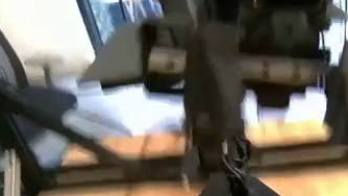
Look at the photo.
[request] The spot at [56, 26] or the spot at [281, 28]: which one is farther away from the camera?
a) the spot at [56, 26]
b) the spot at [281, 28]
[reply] a
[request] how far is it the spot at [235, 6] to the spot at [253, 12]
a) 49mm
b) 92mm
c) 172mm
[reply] b
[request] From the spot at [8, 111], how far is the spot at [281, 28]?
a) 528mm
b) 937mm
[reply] a
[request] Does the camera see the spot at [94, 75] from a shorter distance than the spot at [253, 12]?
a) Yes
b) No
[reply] b
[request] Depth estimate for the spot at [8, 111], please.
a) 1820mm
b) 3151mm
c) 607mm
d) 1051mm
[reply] c
